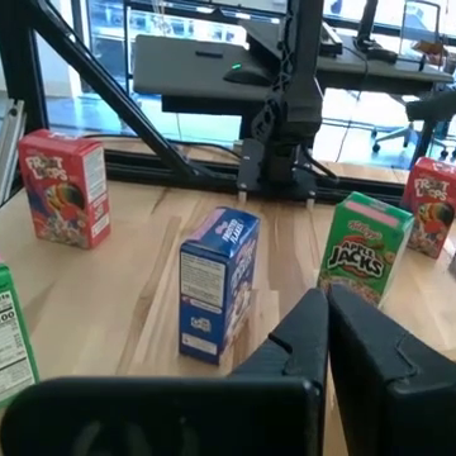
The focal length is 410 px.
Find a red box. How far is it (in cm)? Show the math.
Position in the image: (61, 158)
Opposite edges: (59, 133), (70, 245)
Apparent span = sqrt((70 - 59)^2 + (245 - 133)^2) = 113 px
Physical span: about 12.8 cm
Depth = focal length * physical span / apparent span = 410 * 12.8 / 113 = 46.4 cm
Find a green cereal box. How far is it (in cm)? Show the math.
Position in the image: (371, 228)
Opposite edges: (329, 237), (397, 259)
Apparent span = sqrt((397 - 329)^2 + (259 - 237)^2) = 71 px
Physical span: about 7.2 cm
Depth = focal length * physical span / apparent span = 410 * 7.2 / 71 = 41.6 cm
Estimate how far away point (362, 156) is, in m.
3.190
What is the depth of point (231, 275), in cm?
31.9
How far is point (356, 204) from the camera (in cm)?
40.9
